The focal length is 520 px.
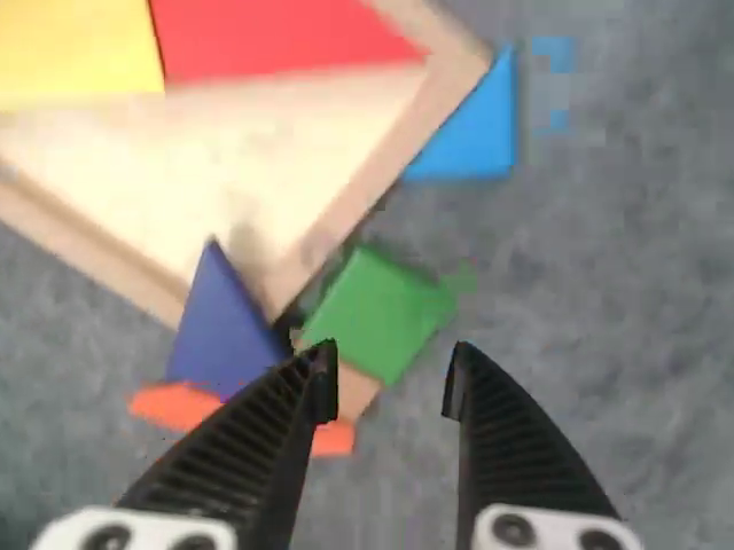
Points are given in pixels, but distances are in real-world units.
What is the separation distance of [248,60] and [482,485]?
112mm

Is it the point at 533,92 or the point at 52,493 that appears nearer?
the point at 533,92

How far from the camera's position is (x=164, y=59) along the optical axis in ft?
0.439

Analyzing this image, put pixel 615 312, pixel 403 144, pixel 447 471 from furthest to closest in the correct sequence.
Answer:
pixel 447 471 > pixel 615 312 > pixel 403 144

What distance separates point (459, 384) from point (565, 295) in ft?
0.241

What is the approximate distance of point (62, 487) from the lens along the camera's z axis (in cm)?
19.4

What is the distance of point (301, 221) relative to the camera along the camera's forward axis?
0.157 metres

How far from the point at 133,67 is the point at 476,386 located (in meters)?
0.115

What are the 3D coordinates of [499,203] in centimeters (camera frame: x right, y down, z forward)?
(4.2, -2.0, 15.9)

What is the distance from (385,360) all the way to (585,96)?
0.321 feet

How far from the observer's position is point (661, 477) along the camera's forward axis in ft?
0.631

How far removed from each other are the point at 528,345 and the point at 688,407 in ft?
0.208

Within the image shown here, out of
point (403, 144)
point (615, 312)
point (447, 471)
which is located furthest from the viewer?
point (447, 471)

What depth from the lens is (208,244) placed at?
0.499ft

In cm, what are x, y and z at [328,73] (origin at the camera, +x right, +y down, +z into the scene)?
(-0.8, -5.1, 13.6)

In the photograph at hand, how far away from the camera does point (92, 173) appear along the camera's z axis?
0.499ft

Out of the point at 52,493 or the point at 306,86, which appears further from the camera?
the point at 52,493

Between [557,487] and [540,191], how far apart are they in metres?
0.098

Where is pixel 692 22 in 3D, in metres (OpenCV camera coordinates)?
(0.091, -0.068, 0.143)

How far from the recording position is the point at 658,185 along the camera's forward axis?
157 millimetres

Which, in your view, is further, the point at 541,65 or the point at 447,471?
the point at 447,471

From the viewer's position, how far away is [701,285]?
168 millimetres

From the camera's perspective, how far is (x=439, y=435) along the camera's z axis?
18.6 centimetres
